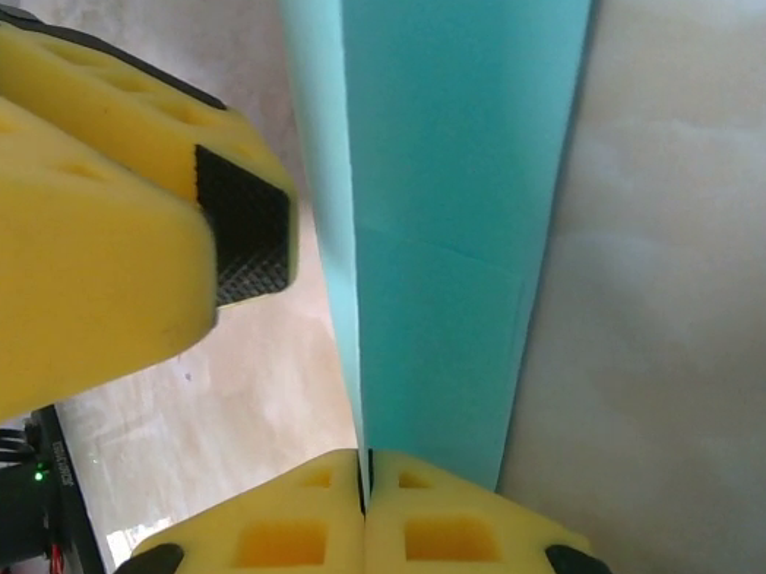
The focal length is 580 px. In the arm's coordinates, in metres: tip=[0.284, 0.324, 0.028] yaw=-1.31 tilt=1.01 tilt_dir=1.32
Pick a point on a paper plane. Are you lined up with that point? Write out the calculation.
Paper plane: at (459, 157)
Where the gripper would land, going straight down: (438, 461)
Gap right in the image: about 0.017 m
Gap up in the image: about 0.050 m
Image right, in the arm's axes = (cos(yaw), sin(yaw)) = (cos(-1.31), sin(-1.31)) = (0.258, -0.966)
Image up, in the arm's axes = (-sin(yaw), cos(yaw)) = (0.966, 0.258)
Move = gap right * image right + gap up * image up = 0.017 * (0.258, -0.966) + 0.050 * (0.966, 0.258) = (0.053, -0.004) m
Target = tip + move = (0.284, 0.324) + (0.053, -0.004) = (0.337, 0.320) m
Distance to move = sqrt(0.053^2 + (-0.004)^2) = 0.053 m
Lined up (within 0.02 m)? 0.053 >= 0.02, so no
